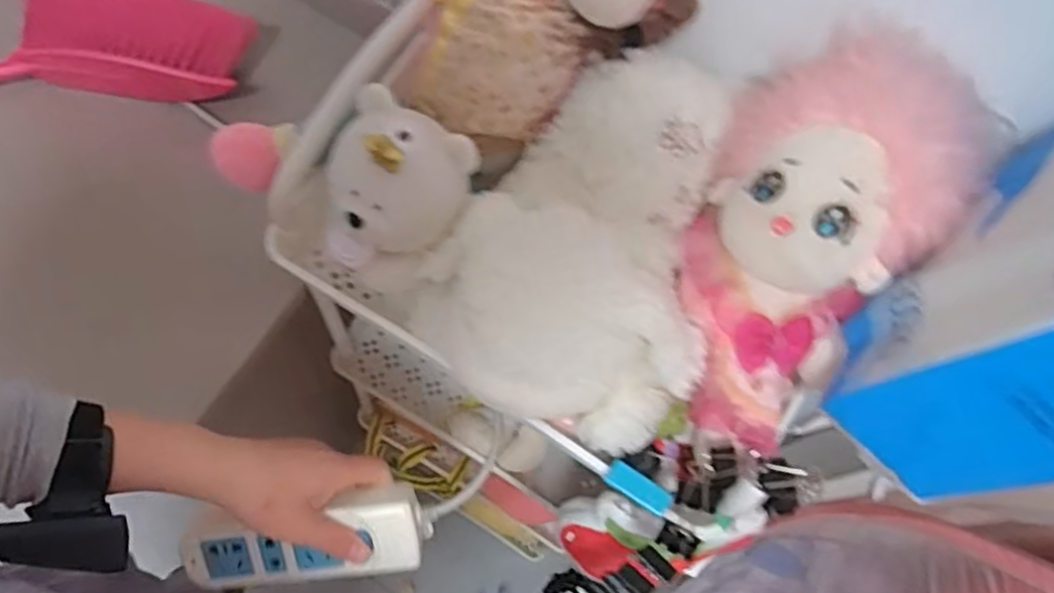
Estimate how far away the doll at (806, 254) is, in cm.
45.8
